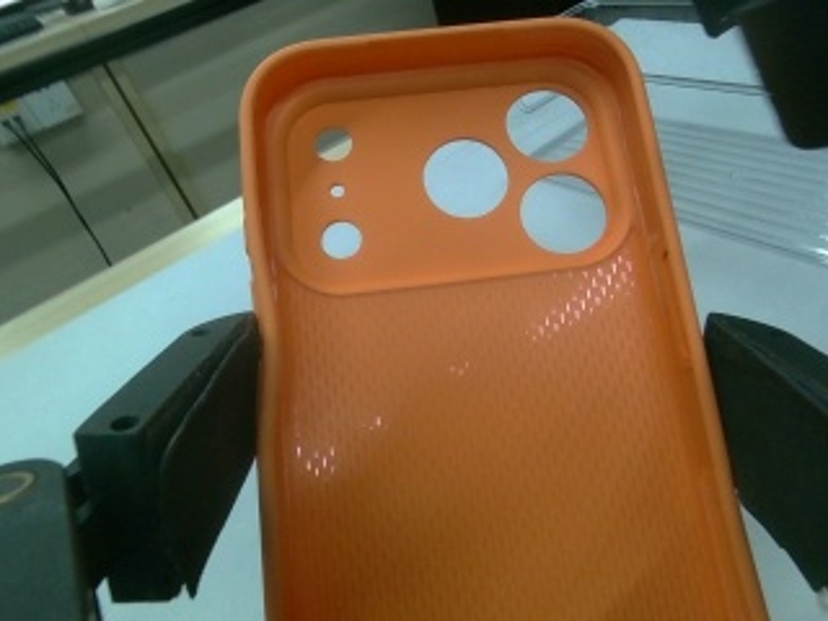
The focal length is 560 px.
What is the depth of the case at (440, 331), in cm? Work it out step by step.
Actual size ≈ 6.7 cm
Edge pixels: (264, 341), (693, 317)
Apparent size = √((693 − 264)² + (341 − 317)²) = 430 px
Depth = focal length × actual size / apparent size = 560 × 6.7 / 430 = 8.7 cm
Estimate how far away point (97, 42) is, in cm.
90.5
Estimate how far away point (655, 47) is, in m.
0.459
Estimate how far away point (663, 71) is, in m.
0.421
